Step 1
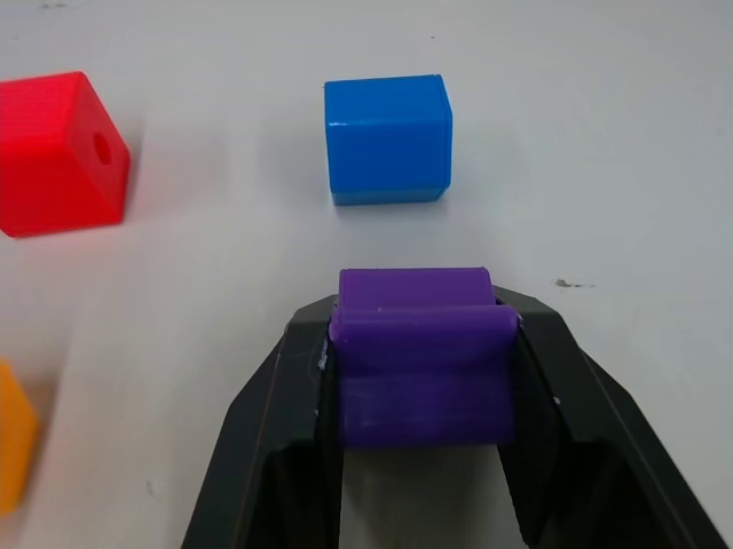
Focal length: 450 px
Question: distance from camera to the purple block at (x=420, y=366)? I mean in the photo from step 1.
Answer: 7.2 centimeters

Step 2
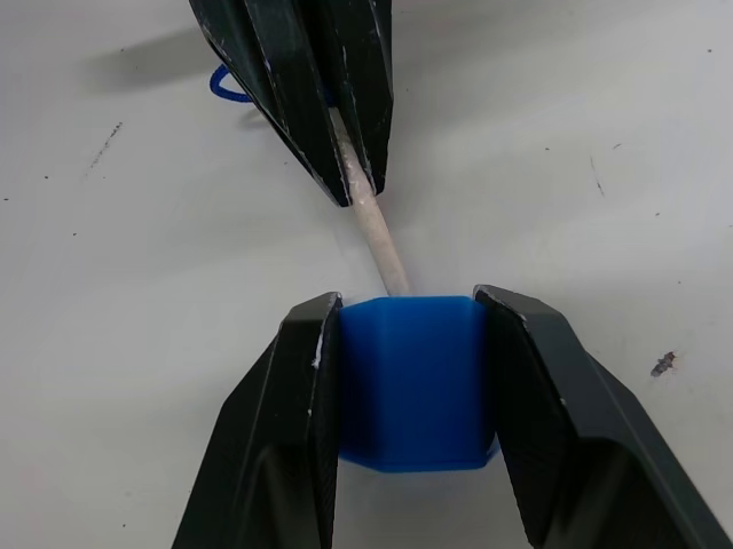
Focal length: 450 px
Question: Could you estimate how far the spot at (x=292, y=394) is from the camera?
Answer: 6.4 centimeters

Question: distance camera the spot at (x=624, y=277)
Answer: 10.5 centimeters

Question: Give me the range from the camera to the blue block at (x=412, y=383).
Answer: 7.8 centimeters

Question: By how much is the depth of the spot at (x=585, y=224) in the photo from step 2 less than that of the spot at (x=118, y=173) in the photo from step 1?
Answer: 2.1 centimeters

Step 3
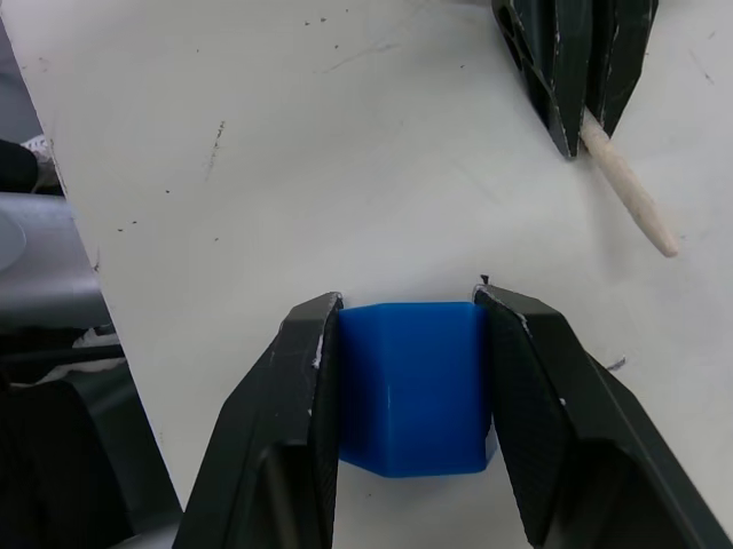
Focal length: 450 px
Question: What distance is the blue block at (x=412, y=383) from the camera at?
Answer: 7.8 centimeters

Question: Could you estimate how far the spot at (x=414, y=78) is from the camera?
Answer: 12.5 centimeters

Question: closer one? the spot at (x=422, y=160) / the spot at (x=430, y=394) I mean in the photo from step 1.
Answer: The spot at (x=430, y=394)

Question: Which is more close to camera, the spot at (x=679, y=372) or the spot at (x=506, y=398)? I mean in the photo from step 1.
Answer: The spot at (x=506, y=398)

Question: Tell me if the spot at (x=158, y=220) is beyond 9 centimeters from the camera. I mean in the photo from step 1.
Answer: Yes

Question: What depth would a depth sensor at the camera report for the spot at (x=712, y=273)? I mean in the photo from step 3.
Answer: 10.4 centimeters

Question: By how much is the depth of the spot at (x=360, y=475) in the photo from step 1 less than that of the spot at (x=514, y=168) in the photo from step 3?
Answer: 2.8 centimeters

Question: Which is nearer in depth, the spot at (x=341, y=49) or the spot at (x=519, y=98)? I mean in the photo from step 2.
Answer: The spot at (x=341, y=49)

